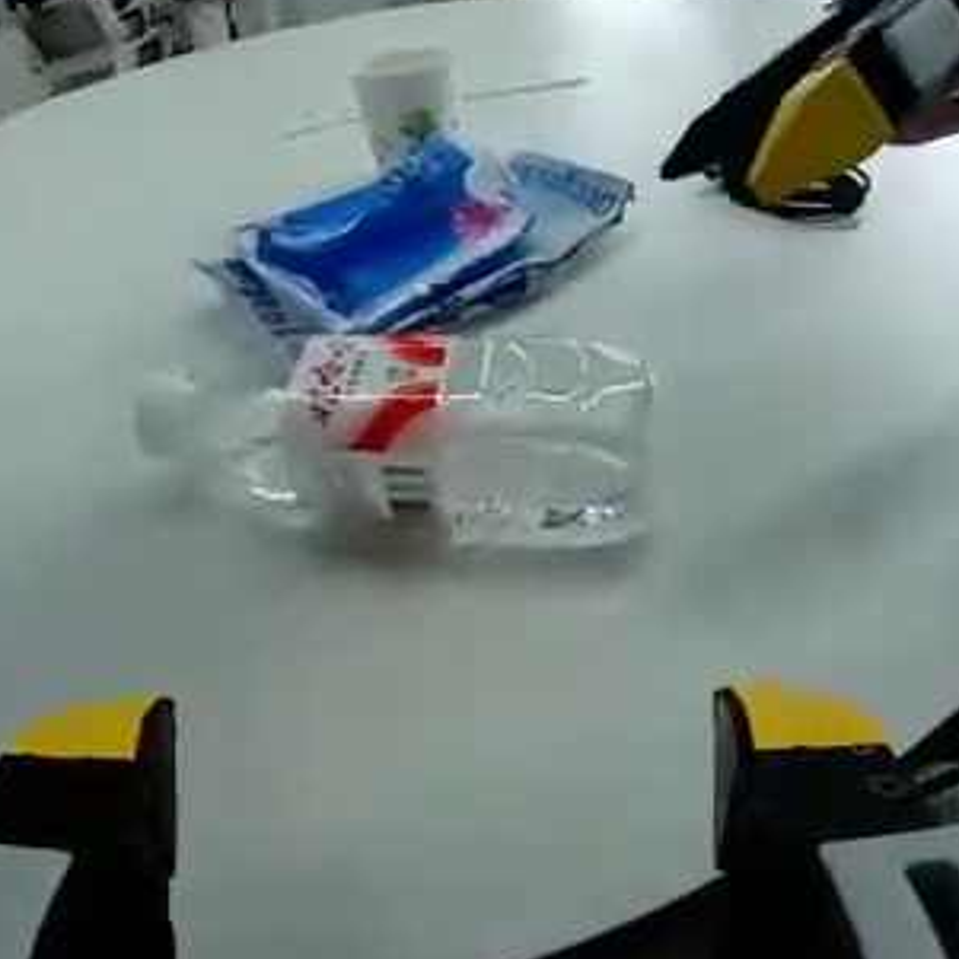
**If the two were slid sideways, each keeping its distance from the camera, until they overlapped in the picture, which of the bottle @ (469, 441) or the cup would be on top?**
The bottle

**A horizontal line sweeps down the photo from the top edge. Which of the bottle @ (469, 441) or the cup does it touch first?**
The cup

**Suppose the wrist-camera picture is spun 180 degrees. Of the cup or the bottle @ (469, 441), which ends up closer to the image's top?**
The bottle

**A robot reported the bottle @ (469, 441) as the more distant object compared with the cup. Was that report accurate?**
No

